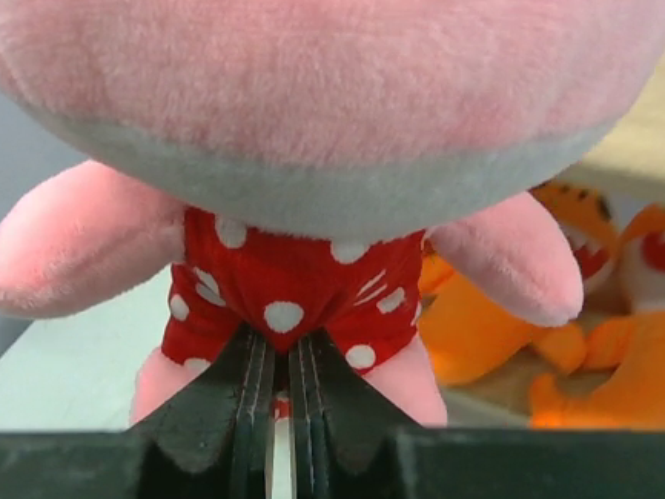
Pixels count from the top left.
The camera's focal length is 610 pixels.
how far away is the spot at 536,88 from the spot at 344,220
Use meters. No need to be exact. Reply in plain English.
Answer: Going straight from the spot at 344,220 to the spot at 536,88 covers 0.03 m.
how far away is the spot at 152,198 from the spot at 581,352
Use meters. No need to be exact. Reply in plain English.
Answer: The distance of the spot at 581,352 from the spot at 152,198 is about 0.37 m.
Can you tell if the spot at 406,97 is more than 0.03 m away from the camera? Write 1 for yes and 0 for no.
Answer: 1
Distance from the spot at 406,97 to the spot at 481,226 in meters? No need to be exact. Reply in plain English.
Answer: From the spot at 481,226 to the spot at 406,97 it is 0.06 m.
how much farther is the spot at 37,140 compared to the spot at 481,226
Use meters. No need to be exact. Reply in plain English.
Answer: From the camera, the spot at 37,140 is more distant than the spot at 481,226 by 0.59 m.
